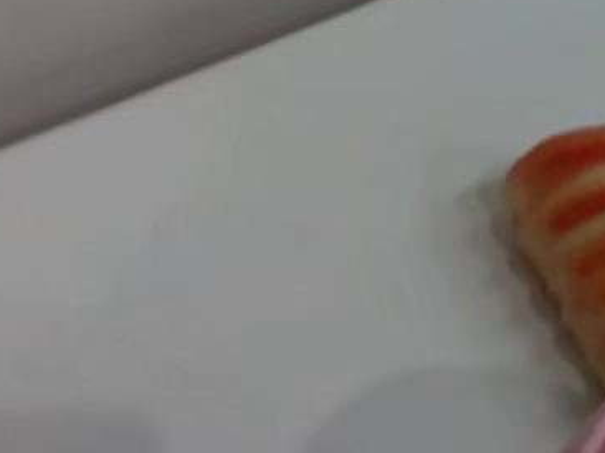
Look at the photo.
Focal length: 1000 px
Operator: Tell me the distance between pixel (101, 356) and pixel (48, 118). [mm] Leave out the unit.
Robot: 119
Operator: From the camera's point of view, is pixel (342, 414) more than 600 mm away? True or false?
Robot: false
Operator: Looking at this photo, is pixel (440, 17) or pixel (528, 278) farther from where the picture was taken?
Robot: pixel (440, 17)
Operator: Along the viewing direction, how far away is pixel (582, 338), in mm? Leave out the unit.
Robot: 320
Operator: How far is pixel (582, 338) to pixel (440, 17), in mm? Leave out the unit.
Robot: 154
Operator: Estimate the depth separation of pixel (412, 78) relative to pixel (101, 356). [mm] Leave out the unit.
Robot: 97
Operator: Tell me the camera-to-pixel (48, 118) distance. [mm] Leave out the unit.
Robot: 373
